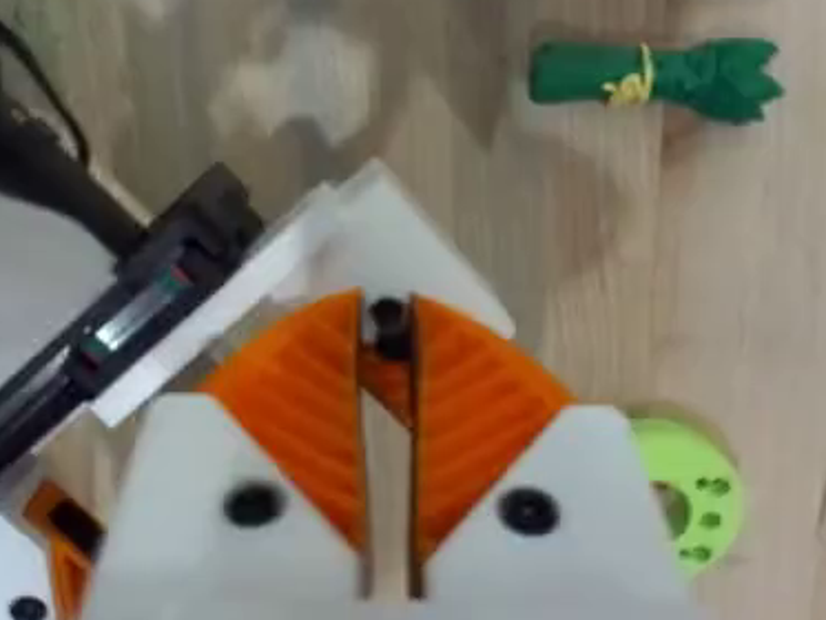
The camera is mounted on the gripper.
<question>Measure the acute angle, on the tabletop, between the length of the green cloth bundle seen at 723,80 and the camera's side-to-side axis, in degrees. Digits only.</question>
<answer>1</answer>
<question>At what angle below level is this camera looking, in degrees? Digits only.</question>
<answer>70</answer>
